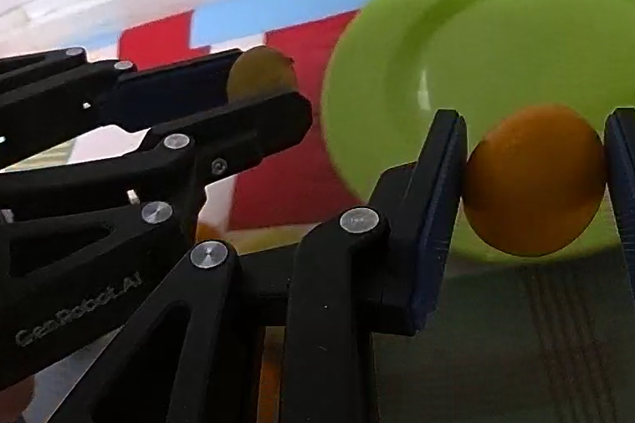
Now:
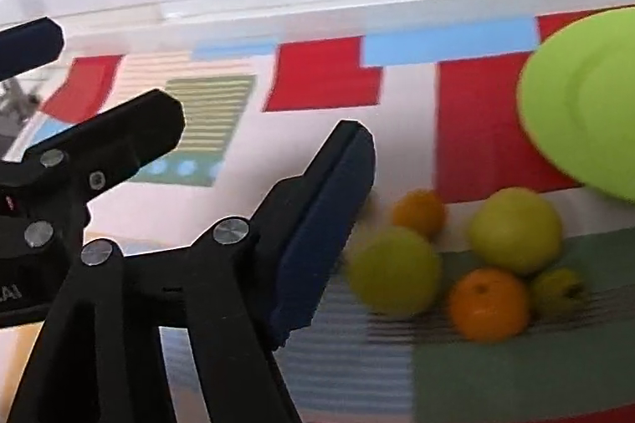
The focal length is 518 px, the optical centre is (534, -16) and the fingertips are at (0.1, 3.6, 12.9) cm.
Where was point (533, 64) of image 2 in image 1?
[352, 29]
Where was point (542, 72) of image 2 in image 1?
[365, 38]
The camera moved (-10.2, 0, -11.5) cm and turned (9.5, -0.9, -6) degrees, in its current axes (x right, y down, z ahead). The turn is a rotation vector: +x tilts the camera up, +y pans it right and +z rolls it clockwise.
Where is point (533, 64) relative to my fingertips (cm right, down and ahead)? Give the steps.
In image 1: (352, 29)
Lens distortion: small
With the camera's turn undone = (352, 29) rotated by (-9.5, 0.9, 6) degrees = (348, 97)
Shift in x = 348 - 533 = -185 px
Pixels from centre = 348 - 534 = -186 px
Depth = (focal length * move right - pixels from centre * move ahead) / shift = (518 * (-10.2) - (-186) * (-11.5)) / (-185) = (-5283.6 - 2139) / (-185) = -7422.6 / (-185) = 40.1 cm
Right of the camera = (x - centre x) * depth / focal length = (533 - 534) * 40.1 / 518 = -0.1 cm
Down from the camera = (y - centre y) * depth / focal length = (64 - (-16)) * 40.1 / 518 = 6.2 cm
Offset = (right, down, depth) - fingertips = (-0.1, 6.2, 40.1) - (0.1, 3.6, 12.9) = (-0.2, 2.6, 27.2) cm
Between the fingers? no
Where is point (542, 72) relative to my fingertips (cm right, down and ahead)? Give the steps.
In image 1: (365, 38)
Lens distortion: small
With the camera's turn undone = (365, 38) rotated by (-9.5, 0.9, 6) degrees = (360, 108)
Shift in x = 360 - 542 = -182 px
Pixels from centre = 360 - 534 = -174 px
Depth = (focal length * move right - pixels from centre * move ahead) / shift = (518 * (-10.2) - (-174) * (-11.5)) / (-182) = (-5283.6 - 2001) / (-182) = -7284.6 / (-182) = 40.0 cm
Right of the camera = (x - centre x) * depth / focal length = (542 - 534) * 40.0 / 518 = 0.6 cm
Down from the camera = (y - centre y) * depth / focal length = (72 - (-16)) * 40.0 / 518 = 6.8 cm
Offset = (right, down, depth) - fingertips = (0.6, 6.8, 40.0) - (0.1, 3.6, 12.9) = (0.5, 3.2, 27.1) cm
Between the fingers? no
